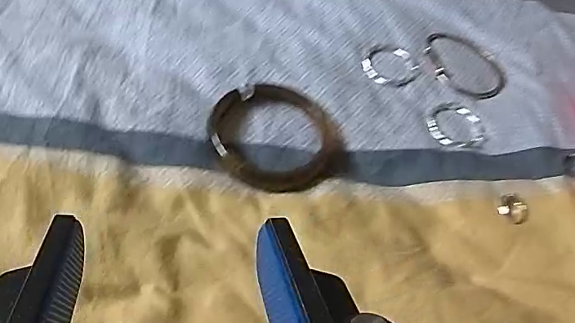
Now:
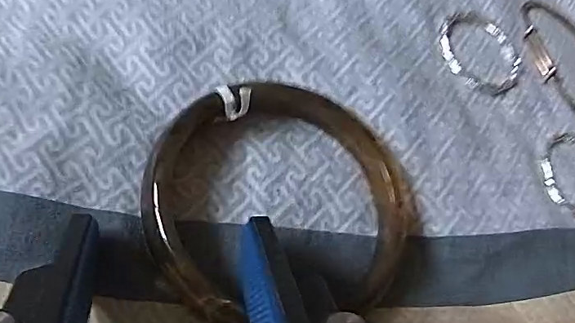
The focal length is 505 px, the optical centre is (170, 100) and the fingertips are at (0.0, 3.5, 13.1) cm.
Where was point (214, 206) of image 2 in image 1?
[239, 136]
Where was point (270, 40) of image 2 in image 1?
[265, 66]
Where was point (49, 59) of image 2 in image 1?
[159, 80]
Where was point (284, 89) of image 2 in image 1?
[272, 87]
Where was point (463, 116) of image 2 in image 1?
[372, 96]
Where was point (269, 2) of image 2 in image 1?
[266, 49]
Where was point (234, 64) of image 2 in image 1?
[248, 78]
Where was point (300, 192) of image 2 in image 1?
[281, 130]
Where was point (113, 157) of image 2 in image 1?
[193, 118]
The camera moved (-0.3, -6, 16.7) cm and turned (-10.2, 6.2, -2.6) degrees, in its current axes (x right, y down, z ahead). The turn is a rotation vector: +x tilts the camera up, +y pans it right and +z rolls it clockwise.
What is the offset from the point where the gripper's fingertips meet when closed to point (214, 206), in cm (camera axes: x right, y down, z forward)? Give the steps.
Same point in image 1: (239, 136)
Lens distortion: small
Without the rotation = (239, 136) rotated by (10.2, -6.2, 2.6) degrees = (184, 48)
Parallax in y = 48 − 206 = -158 px
Pixels from centre = 48 − 100 = -52 px
Depth = (focal length × move down − pixels from centre × move ahead) ÷ parallax = (505 × (-6) − (-52) × 16.7) ÷ (-158) = (-3030 − (-868.4)) ÷ (-158) = -2161.6 ÷ (-158) = 13.7 cm
Right of the camera = (x − centre x) × depth ÷ focal length = (214 − 170) × 13.7 ÷ 505 = 1.2 cm
Down from the camera = (y − centre y) × depth ÷ focal length = (206 − 100) × 13.7 ÷ 505 = 2.9 cm
From the fingertips = (right, down, depth) − fingertips = (1.2, 2.9, 13.7) − (0.0, 3.5, 13.1) = (1.2, -0.6, 0.6) cm
Would the fingertips close on that exact spot? maybe
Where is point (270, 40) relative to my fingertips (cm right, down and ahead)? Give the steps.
Same point in image 1: (265, 66)
Lens distortion: small
Without the rotation = (265, 66) rotated by (10.2, -6.2, 2.6) degrees = (215, -22)
Parallax in y = -22 − 40 = -62 px
Pixels from centre = -22 − 100 = -122 px
Depth = (focal length × move down − pixels from centre × move ahead) ÷ parallax = (505 × (-6) − (-122) × 16.7) ÷ (-62) = (-3030 − (-2037.4)) ÷ (-62) = -992.6 ÷ (-62) = 16.0 cm
Right of the camera = (x − centre x) × depth ÷ focal length = (270 − 170) × 16.0 ÷ 505 = 3.2 cm
Down from the camera = (y − centre y) × depth ÷ focal length = (40 − 100) × 16.0 ÷ 505 = -1.9 cm
From the fingertips = (right, down, depth) − fingertips = (3.2, -1.9, 16.0) − (0.0, 3.5, 13.1) = (3.2, -5.4, 2.9) cm
Would the fingertips close on that exact spot? no
